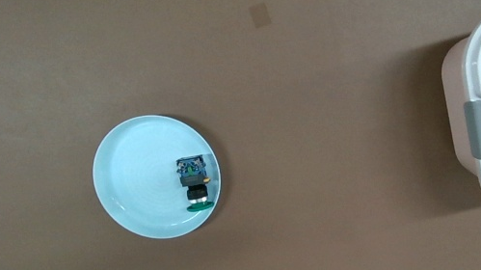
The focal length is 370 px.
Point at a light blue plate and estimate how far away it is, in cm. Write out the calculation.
Pixel: (141, 192)
Endpoints: (156, 116), (156, 237)
Size in the image = 237 - 116 = 121 px
True size: about 18.2 cm
Depth = focal length * true size / size in the image = 370 * 18.2 / 121 = 55.7 cm
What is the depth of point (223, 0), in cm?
50.9
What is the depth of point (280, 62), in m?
0.53
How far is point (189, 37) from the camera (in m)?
0.52
